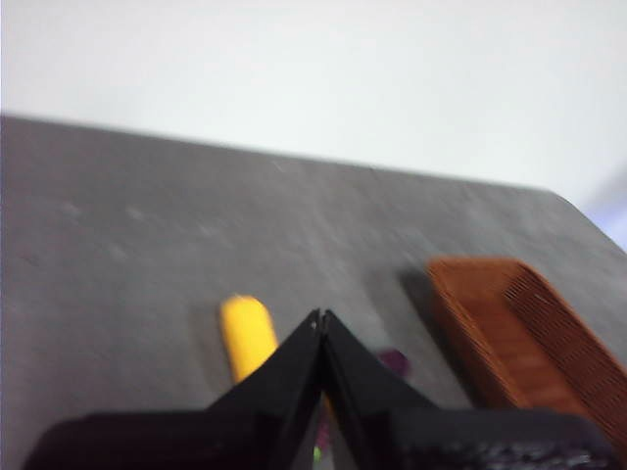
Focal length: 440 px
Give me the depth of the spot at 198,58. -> 63.2 centimetres
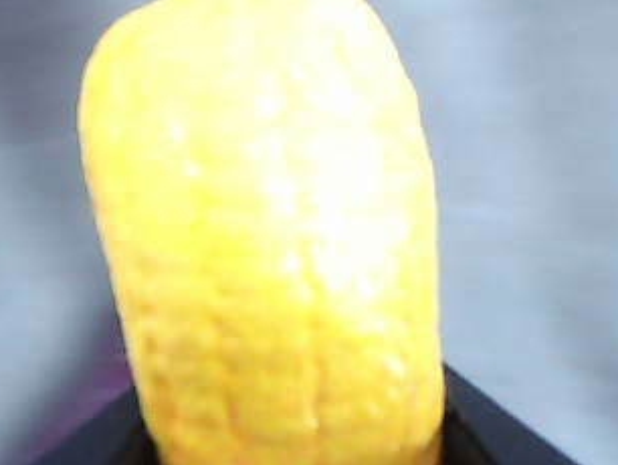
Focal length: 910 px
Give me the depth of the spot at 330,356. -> 10.4 centimetres
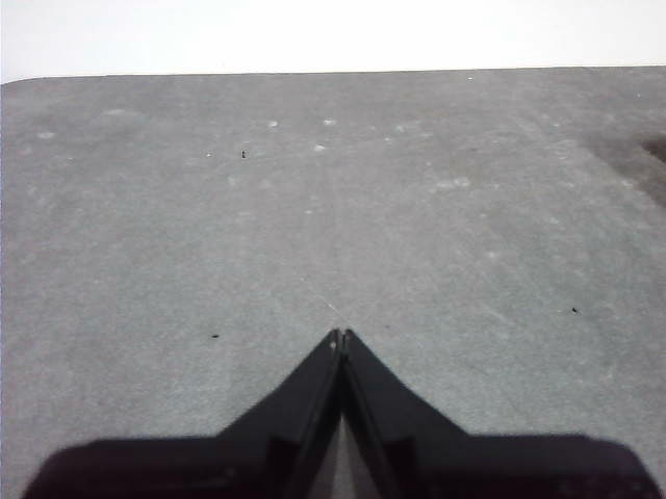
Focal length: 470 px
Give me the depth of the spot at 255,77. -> 68.7 centimetres
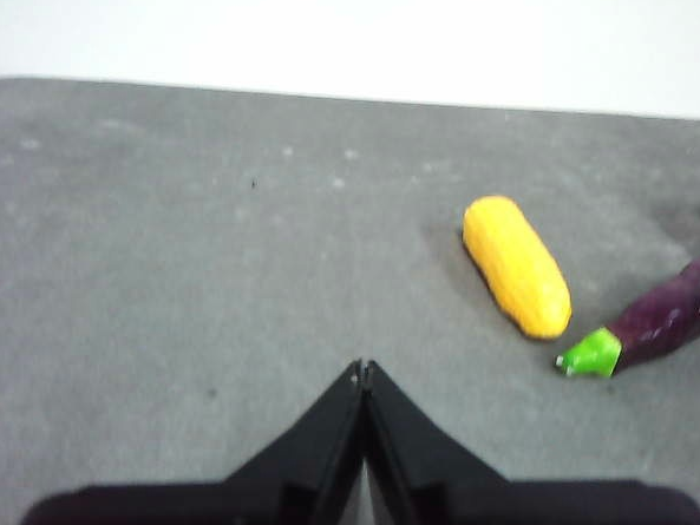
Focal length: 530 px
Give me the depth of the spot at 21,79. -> 68.4 centimetres
